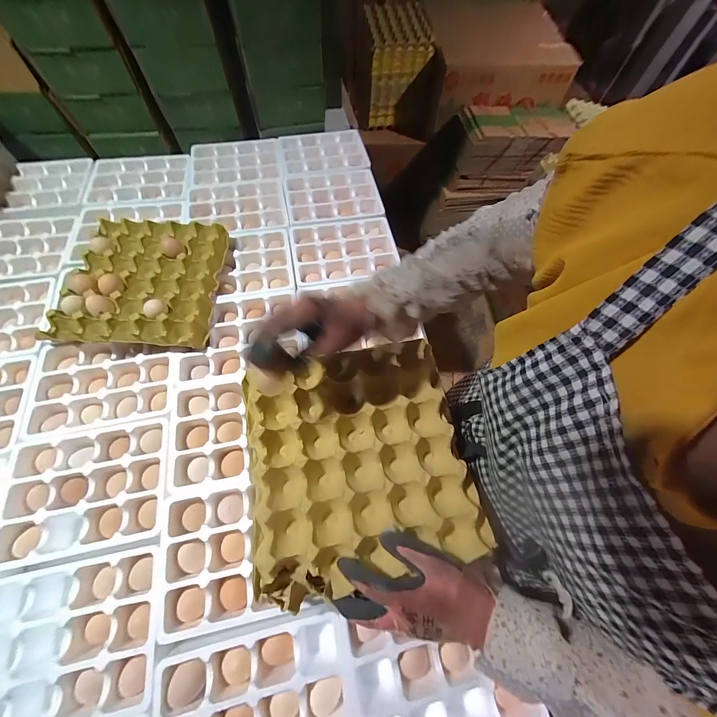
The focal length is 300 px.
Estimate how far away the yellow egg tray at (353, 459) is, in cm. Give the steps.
Endpoints: (258, 368), (324, 599)
Physical span: about 32.3 cm
Span in the image = sqrt((324 - 258)^2 + (599 - 368)^2) = 240 px
Distance = focal length * physical span / span in the image = 300 * 32.3 / 240 = 40.4 cm
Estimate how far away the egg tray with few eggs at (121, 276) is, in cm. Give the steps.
Endpoints: (37, 337), (226, 229)
Physical span: about 45.6 cm
Span in the image = sqrt((226 - 37)^2 + (337 - 229)^2) = 218 px
Distance = focal length * physical span / span in the image = 300 * 45.6 / 218 = 62.8 cm
